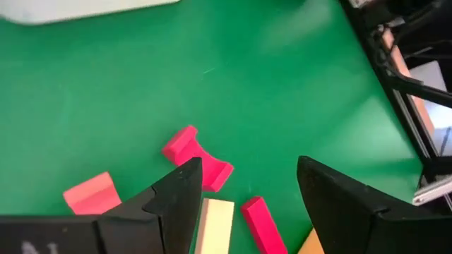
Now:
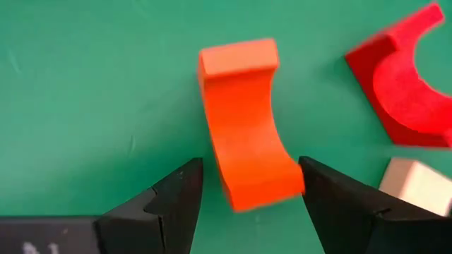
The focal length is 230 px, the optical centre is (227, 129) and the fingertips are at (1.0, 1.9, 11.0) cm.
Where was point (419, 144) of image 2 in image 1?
[204, 190]
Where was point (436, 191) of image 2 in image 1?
[223, 210]
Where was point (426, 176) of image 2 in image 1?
[217, 204]
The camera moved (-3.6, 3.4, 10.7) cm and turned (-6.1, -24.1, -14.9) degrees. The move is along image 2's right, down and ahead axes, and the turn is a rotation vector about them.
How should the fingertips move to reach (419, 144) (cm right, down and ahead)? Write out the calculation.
Match in image 1: (204, 190)
Lens distortion: small
Corrected for the turn = (204, 190) rotated by (6.1, 24.1, 14.9) degrees = (289, 171)
Parallax in x = 289 - 419 = -130 px
Pixels from centre = 289 - 227 = 62 px
Depth = (focal length * move right - pixels from centre * move ahead) / parallax = (230 * (-3.6) - 62 * 10.7) / (-130) = (-828 - 663.4) / (-130) = -1491.4 / (-130) = 11.5 cm
Right of the camera ~ 9.8 cm
Down from the camera ~ 0.8 cm
Offset = (right, down, depth) - fingertips = (9.8, 0.8, 11.5) - (1.0, 1.9, 11.0) = (8.8, -1.1, 0.5) cm
If I closed now, would that point be between the fingertips? no
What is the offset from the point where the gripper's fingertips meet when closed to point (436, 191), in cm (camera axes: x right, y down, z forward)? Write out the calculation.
Match in image 1: (223, 210)
Lens distortion: small
Corrected for the turn = (223, 210) rotated by (6.1, 24.1, 14.9) degrees = (303, 197)
Parallax in x = 303 - 436 = -133 px
Pixels from centre = 303 - 227 = 76 px
Depth = (focal length * move right - pixels from centre * move ahead) / parallax = (230 * (-3.6) - 76 * 10.7) / (-133) = (-828 - 813.2) / (-133) = -1641.2 / (-133) = 12.3 cm
Right of the camera = (x - centre x) * depth / focal length = (436 - 227) * 12.3 / 230 = 11.2 cm
Down from the camera = (y - centre y) * depth / focal length = (191 - 129) * 12.3 / 230 = 3.3 cm
Offset = (right, down, depth) - fingertips = (11.2, 3.3, 12.3) - (1.0, 1.9, 11.0) = (10.2, 1.4, 1.3) cm
If I closed now, would that point be between the fingertips? no
